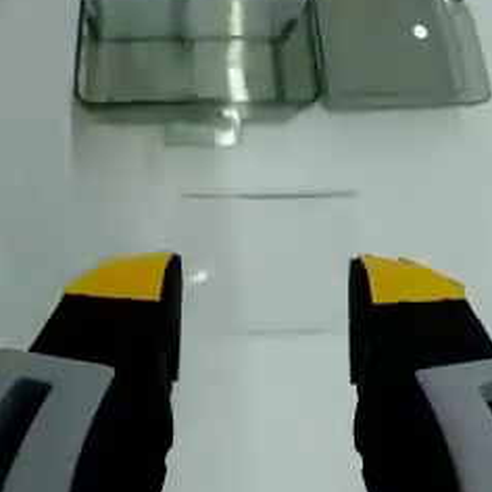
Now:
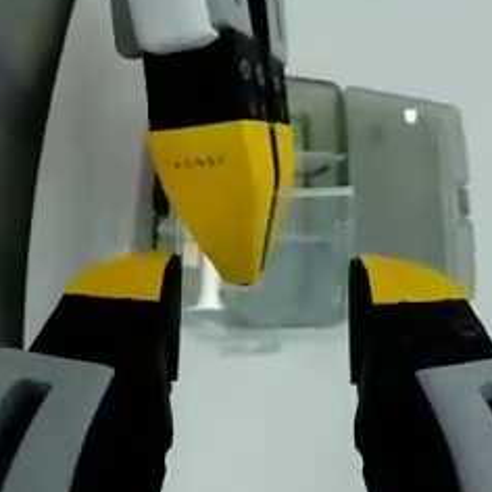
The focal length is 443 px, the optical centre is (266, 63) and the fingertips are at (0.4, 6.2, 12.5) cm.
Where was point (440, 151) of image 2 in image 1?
out of view
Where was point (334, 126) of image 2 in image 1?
out of view
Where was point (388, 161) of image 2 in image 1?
out of view
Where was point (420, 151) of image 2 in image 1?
out of view
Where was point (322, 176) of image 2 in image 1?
out of view
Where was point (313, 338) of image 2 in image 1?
[294, 125]
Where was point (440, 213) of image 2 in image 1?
out of view
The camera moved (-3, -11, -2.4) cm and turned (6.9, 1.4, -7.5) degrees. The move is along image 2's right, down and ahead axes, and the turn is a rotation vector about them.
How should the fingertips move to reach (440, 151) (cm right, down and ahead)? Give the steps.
Match in image 1: out of view, so can't triangulate
Depth ≈ 32.8 cm
Right of the camera ≈ 13.8 cm
Down from the camera ≈ 7.0 cm
Offset = (right, down, depth) - fingertips = (13.8, 7.0, 32.8) - (0.4, 6.2, 12.5) = (13.4, 0.8, 20.3) cm
Between the fingers? no
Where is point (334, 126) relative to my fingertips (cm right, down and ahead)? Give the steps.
Match in image 1: out of view, so can't triangulate
Depth ≈ 29.8 cm
Right of the camera = (x - centre x) · depth / focal length = (334 - 266) · 29.8 / 443 = 4.6 cm
Down from the camera = (y - centre y) · depth / focal length = (126 - 63) · 29.8 / 443 = 4.2 cm
Offset = (right, down, depth) - fingertips = (4.6, 4.2, 29.8) - (0.4, 6.2, 12.5) = (4.2, -2.0, 17.3) cm
Between the fingers? no
